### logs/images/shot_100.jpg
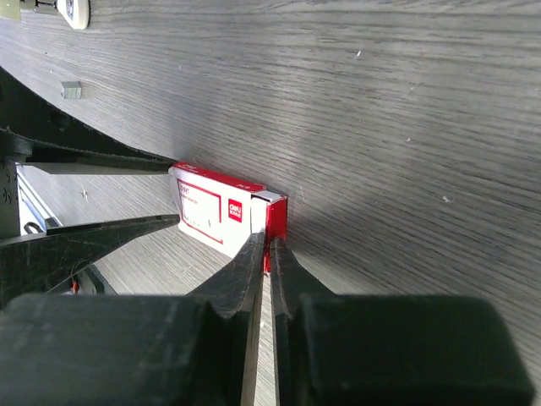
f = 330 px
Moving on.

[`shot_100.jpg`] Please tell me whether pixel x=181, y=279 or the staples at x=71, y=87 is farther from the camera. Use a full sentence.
Between pixel x=181, y=279 and the staples at x=71, y=87, the one lying at greater depth is the staples at x=71, y=87.
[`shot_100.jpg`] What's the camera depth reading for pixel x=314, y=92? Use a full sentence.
In camera coordinates, pixel x=314, y=92 has a depth of 12 centimetres.
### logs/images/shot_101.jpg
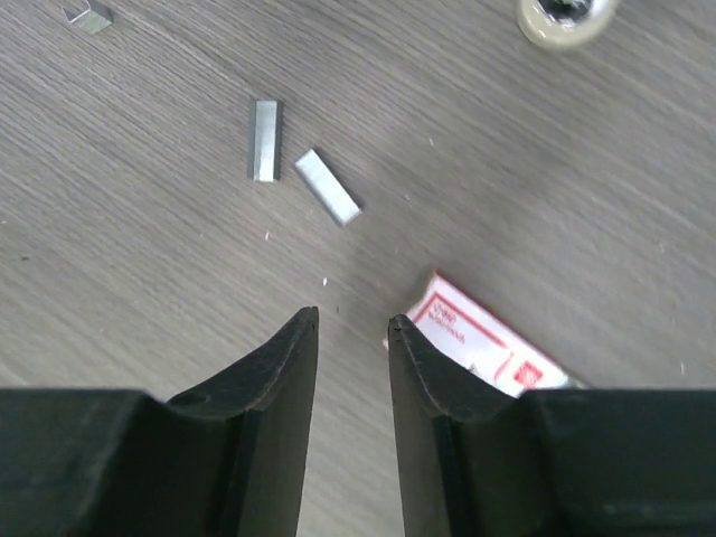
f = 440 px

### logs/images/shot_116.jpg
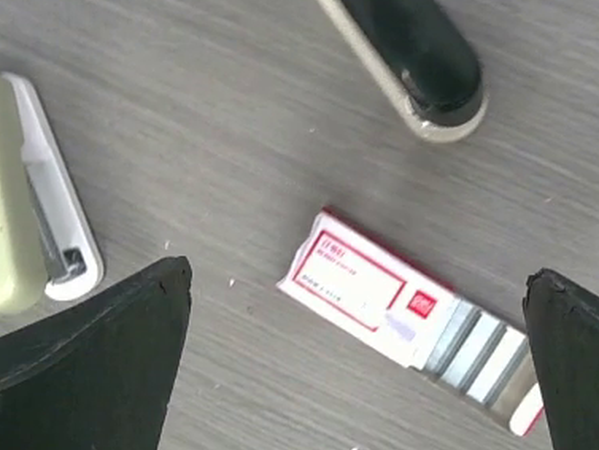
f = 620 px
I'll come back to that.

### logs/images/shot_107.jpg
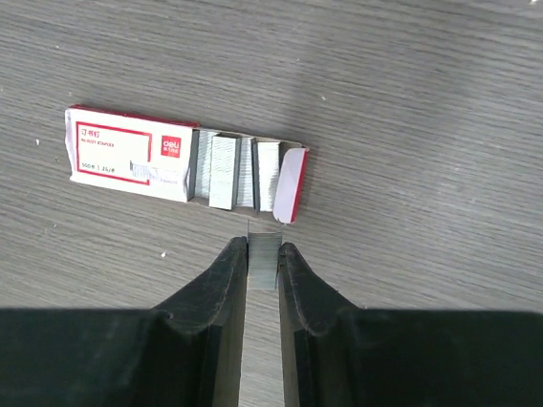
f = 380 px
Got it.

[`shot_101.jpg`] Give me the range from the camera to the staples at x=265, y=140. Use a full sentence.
The distance between the lens and the staples at x=265, y=140 is 20 centimetres.
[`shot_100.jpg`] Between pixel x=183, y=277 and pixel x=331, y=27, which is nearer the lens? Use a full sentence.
Between pixel x=331, y=27 and pixel x=183, y=277, the one closer to the camera is pixel x=331, y=27.
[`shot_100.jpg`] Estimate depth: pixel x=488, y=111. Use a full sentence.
The range from the camera to pixel x=488, y=111 is 9 centimetres.
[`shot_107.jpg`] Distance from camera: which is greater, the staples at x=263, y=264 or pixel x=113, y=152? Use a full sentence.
When the staples at x=263, y=264 and pixel x=113, y=152 are compared by camera distance, the farther is pixel x=113, y=152.
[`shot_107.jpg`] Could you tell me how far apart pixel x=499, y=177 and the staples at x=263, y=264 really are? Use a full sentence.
Between pixel x=499, y=177 and the staples at x=263, y=264, the distance is 12 centimetres.
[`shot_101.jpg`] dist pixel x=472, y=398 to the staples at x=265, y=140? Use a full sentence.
The direct distance between pixel x=472, y=398 and the staples at x=265, y=140 works out to 16 centimetres.
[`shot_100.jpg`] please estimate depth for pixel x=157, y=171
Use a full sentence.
Seen from the camera, pixel x=157, y=171 lies at a depth of 18 centimetres.
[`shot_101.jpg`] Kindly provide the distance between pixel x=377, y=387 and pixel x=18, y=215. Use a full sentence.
The 3D distance between pixel x=377, y=387 and pixel x=18, y=215 comes to 20 centimetres.
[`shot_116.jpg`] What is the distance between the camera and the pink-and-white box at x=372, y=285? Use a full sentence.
The estimated depth of the pink-and-white box at x=372, y=285 from the camera is 27 centimetres.
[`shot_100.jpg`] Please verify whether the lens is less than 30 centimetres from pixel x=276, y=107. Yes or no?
Yes.
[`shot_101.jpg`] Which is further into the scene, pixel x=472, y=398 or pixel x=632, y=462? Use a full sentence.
Of pixel x=472, y=398 and pixel x=632, y=462, the camera is farther from pixel x=472, y=398.
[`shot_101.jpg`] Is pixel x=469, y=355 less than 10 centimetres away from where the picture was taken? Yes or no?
No.
